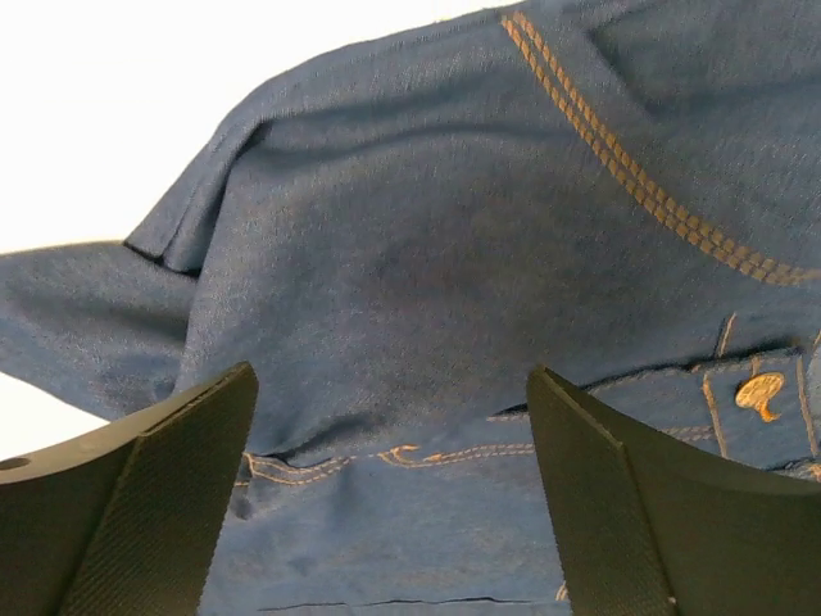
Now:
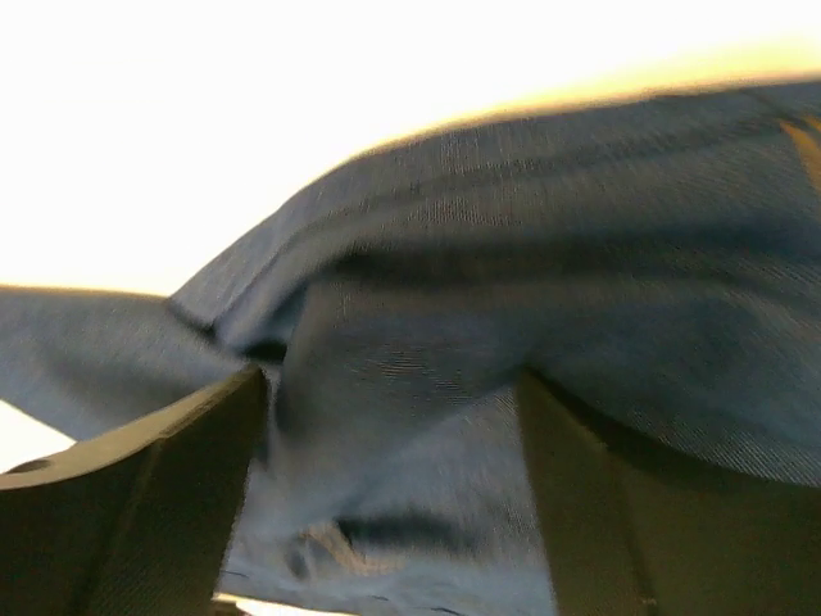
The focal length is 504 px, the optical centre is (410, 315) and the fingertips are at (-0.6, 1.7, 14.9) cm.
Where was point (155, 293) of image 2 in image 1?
[122, 236]
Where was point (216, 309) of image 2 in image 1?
[165, 240]
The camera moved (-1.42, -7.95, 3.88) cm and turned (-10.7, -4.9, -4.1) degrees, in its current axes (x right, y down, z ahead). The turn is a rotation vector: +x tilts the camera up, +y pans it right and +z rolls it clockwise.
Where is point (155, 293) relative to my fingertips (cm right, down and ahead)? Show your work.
In image 1: (122, 236)
Lens distortion: small
Without the rotation = (122, 236) rotated by (10.7, 4.9, 4.1) degrees = (173, 122)
Disparity in y = 122 - 293 = -171 px
Pixels from centre = 122 - 315 = -193 px
Depth = (focal length * move down - pixels from centre * move ahead) / disparity = (504 * (-7.95) - (-193) * 3.88) / (-171) = (-4006.8 - (-748.84)) / (-171) = -3257.96 / (-171) = 19.1 cm
Right of the camera ~ -9.8 cm
Down from the camera ~ -0.9 cm
Offset = (right, down, depth) - fingertips = (-9.8, -0.9, 19.1) - (-0.6, 1.7, 14.9) = (-9.2, -2.6, 4.2) cm
Between the fingers? no
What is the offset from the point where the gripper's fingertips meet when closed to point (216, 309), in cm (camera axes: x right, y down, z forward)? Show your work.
In image 1: (165, 240)
Lens distortion: small
Without the rotation = (165, 240) rotated by (10.7, 4.9, 4.1) degrees = (215, 128)
Disparity in y = 128 - 309 = -181 px
Pixels from centre = 128 - 315 = -187 px
Depth = (focal length * move down - pixels from centre * move ahead) / disparity = (504 * (-7.95) - (-187) * 3.88) / (-181) = (-4006.8 - (-725.56)) / (-181) = -3281.24 / (-181) = 18.1 cm
Right of the camera = (x - centre x) * depth / focal length = (216 - 410) * 18.1 / 504 = -7.0 cm
Down from the camera = (y - centre y) * depth / focal length = (309 - 315) * 18.1 / 504 = -0.2 cm
Offset = (right, down, depth) - fingertips = (-7.0, -0.2, 18.1) - (-0.6, 1.7, 14.9) = (-6.4, -1.9, 3.2) cm
Between the fingers? no
